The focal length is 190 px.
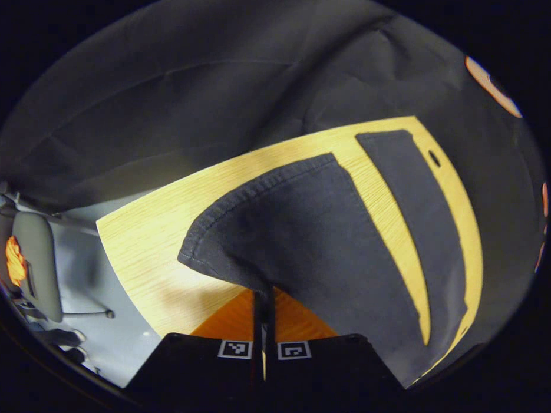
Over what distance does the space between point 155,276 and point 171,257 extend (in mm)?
26

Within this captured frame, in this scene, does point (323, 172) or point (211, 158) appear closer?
point (323, 172)

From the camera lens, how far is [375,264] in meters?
0.185

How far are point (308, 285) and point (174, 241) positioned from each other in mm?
126

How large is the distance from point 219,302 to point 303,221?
11.2 centimetres

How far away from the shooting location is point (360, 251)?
18.3 cm

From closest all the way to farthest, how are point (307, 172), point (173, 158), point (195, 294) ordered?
point (195, 294) → point (307, 172) → point (173, 158)

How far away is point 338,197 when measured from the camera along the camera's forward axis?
0.195 metres

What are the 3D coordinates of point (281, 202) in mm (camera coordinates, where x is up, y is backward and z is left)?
(4, -173, -6)

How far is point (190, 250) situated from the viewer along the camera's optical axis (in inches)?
5.25

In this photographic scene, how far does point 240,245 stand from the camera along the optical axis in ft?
0.487

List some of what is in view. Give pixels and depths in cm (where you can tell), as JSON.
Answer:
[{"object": "grey chair", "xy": [38, 260]}, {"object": "dark jeans", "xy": [323, 232], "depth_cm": 17.7}]

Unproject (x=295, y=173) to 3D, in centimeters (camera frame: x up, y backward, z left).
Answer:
(3.7, -18.4, -2.0)

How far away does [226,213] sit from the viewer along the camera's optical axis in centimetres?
15.2

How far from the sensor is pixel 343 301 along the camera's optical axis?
0.160 meters

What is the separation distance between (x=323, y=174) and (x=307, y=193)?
0.034 meters

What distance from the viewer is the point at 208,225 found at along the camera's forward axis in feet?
0.467

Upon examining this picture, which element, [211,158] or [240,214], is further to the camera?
[211,158]
